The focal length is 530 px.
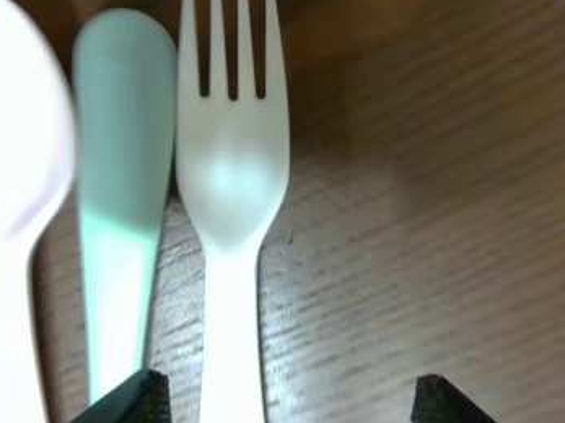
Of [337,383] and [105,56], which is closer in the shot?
[105,56]

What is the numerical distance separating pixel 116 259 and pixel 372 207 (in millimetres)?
64

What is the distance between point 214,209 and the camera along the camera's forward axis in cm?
12.7

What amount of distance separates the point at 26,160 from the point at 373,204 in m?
0.082

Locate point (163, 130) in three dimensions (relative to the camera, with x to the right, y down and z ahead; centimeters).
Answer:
(-2.7, -1.9, 12.3)

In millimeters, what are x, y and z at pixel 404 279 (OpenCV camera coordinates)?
(32, 17, 136)

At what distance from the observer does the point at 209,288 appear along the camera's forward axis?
0.440 feet

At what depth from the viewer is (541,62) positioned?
0.121 metres

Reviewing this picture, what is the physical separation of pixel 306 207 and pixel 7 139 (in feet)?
0.233

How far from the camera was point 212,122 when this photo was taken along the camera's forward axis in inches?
4.81

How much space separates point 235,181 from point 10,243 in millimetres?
57

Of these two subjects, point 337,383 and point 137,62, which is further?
point 337,383

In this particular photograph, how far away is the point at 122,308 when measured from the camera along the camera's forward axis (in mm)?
135

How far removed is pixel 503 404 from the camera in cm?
14.8

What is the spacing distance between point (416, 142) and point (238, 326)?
0.065m

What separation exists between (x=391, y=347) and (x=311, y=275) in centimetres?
3.1

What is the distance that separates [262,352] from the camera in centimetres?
14.1

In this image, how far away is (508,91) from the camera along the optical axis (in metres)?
0.123

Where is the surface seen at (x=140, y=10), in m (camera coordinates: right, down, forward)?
(-0.031, -0.044, 0.116)

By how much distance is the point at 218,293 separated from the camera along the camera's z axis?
135mm
